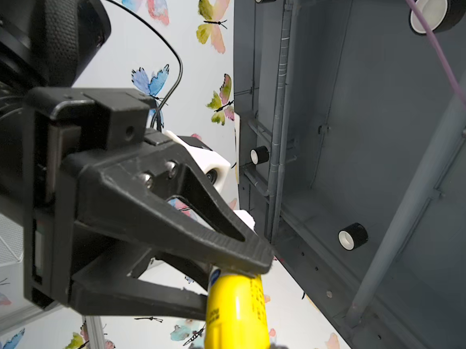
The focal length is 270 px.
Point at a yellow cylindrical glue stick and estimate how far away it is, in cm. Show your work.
Location: (235, 325)
Opposite edges: (205, 336), (268, 339)
Apparent size = sqrt((268 - 205)^2 + (339 - 336)^2) = 63 px
True size ≈ 2.2 cm
Distance = focal length * true size / apparent size = 270 * 2.2 / 63 = 9.4 cm
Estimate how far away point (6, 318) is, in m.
0.737
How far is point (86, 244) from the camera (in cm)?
11.5
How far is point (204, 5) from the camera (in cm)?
59.1
